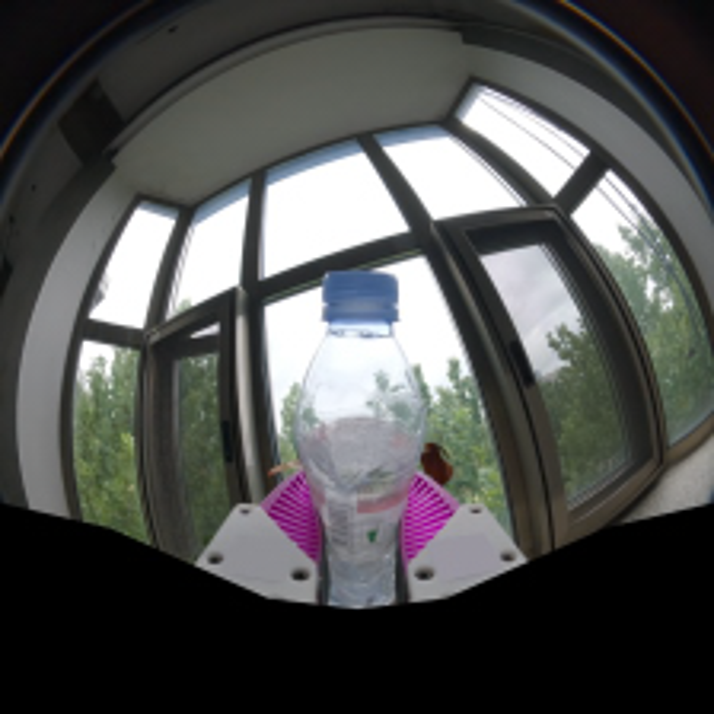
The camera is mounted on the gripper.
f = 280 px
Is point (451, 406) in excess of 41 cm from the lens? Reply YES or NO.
YES.

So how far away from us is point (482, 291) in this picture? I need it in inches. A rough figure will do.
28 in.

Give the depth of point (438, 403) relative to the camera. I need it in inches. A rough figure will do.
30 in.

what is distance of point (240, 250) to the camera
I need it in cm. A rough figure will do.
119 cm.

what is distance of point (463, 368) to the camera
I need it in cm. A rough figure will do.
77 cm.

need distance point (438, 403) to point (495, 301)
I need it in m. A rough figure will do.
0.33 m.

